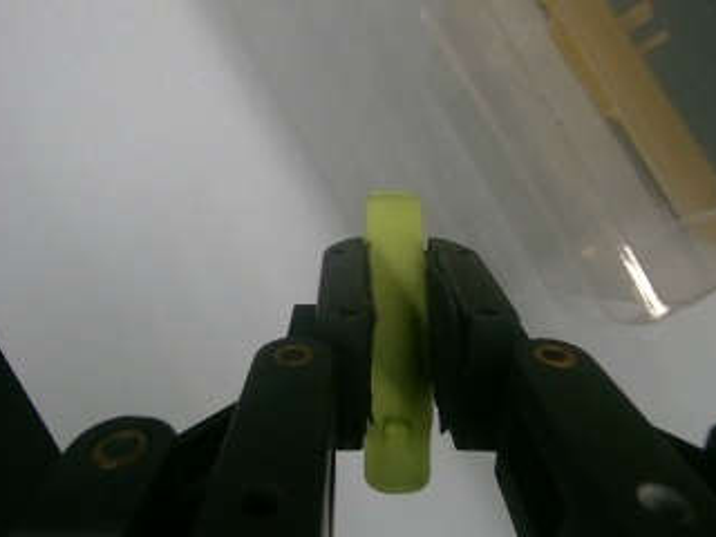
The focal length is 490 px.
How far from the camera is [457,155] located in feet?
0.770

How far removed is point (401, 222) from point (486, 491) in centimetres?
18.1

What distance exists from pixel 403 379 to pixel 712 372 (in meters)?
0.217

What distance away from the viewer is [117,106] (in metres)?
0.229

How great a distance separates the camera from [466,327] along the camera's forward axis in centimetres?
7.7

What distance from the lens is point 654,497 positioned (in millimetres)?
48

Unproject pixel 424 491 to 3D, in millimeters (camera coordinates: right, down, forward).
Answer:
(31, 105, 229)

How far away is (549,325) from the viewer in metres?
0.233

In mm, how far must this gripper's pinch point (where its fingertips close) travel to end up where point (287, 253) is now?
126

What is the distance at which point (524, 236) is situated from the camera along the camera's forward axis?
0.234 m

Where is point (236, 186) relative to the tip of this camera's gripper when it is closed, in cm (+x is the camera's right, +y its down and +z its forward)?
(-6.6, -4.7, 11.8)

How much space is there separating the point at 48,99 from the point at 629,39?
0.265 m

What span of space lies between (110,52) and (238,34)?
0.200ft

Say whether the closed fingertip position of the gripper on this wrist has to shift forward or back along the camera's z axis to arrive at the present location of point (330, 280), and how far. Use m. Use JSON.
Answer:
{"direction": "back", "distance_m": 0.024}

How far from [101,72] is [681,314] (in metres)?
0.302

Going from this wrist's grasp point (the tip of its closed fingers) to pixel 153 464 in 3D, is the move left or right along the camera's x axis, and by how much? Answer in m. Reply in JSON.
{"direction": "left", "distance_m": 0.032}

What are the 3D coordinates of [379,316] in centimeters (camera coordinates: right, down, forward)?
(0.4, 0.9, 9.6)

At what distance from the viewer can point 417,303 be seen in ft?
0.318

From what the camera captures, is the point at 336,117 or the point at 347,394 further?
the point at 336,117

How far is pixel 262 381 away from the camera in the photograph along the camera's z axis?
66 millimetres

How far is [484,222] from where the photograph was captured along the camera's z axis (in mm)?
234

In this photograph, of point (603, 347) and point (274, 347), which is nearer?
point (274, 347)

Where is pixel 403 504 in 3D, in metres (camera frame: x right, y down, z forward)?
(0.022, 0.112, 0.228)

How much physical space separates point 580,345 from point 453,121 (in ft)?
0.407

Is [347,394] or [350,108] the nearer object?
[347,394]
